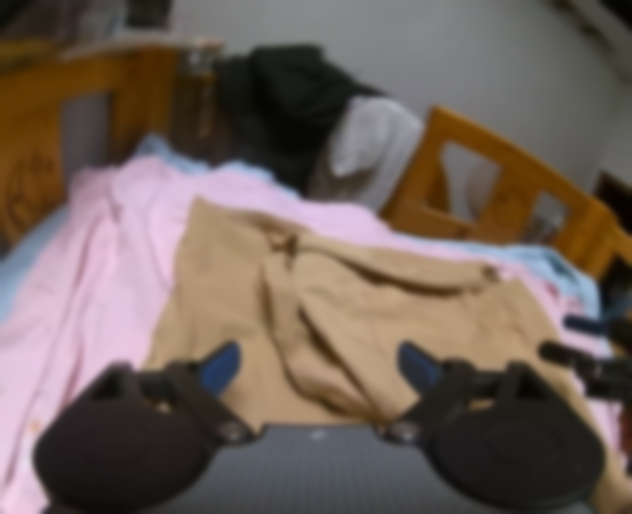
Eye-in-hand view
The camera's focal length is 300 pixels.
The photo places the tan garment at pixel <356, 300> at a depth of 25.1 centimeters.
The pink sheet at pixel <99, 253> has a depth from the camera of 23.6 centimeters.
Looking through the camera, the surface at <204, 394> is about 7.5 centimeters away.
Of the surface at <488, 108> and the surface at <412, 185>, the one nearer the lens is the surface at <412, 185>.
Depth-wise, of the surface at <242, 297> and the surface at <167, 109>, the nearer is the surface at <242, 297>.
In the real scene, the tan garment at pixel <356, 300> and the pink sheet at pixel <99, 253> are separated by 26.0 centimeters, point to point.
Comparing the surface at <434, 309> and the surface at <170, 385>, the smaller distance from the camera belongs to the surface at <170, 385>.
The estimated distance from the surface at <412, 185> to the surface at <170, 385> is 53.0 centimeters.
